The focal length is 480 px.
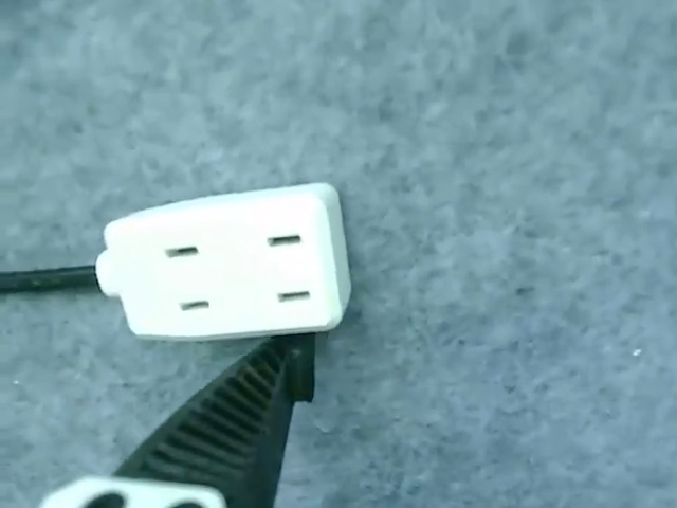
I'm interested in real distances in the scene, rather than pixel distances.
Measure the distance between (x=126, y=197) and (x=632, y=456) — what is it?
0.146 metres

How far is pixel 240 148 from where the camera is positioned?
0.361ft

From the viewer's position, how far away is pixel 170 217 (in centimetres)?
9.6

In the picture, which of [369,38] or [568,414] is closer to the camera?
[369,38]

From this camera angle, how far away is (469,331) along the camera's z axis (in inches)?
4.75

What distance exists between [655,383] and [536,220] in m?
0.054

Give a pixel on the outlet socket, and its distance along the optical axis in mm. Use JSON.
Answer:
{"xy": [227, 275], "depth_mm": 98}

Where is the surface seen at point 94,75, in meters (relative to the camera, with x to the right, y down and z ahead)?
(-0.057, -0.040, 0.107)

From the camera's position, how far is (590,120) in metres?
0.105

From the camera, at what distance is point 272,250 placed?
0.313 ft

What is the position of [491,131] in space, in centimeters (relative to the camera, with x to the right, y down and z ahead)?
(3.1, -2.7, 10.7)

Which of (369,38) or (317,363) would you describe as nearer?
(369,38)

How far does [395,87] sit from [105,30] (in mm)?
64

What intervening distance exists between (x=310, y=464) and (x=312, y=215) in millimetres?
78

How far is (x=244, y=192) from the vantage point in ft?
0.370

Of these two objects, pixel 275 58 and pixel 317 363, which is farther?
pixel 317 363

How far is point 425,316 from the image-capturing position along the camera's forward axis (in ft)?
0.394

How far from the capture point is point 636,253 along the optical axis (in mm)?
113
